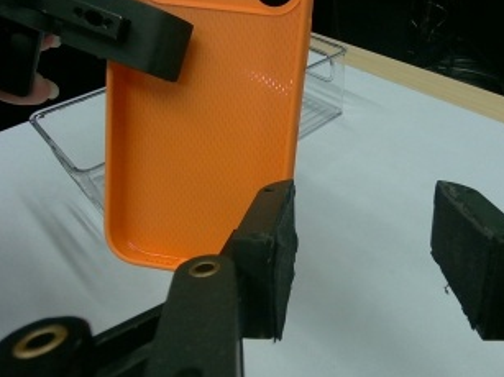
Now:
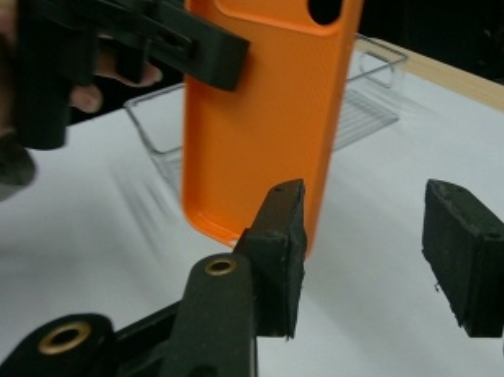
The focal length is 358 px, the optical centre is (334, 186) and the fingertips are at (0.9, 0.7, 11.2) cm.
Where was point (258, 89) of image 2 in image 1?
[204, 78]
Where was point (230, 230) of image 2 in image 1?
[170, 255]
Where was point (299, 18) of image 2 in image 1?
[245, 1]
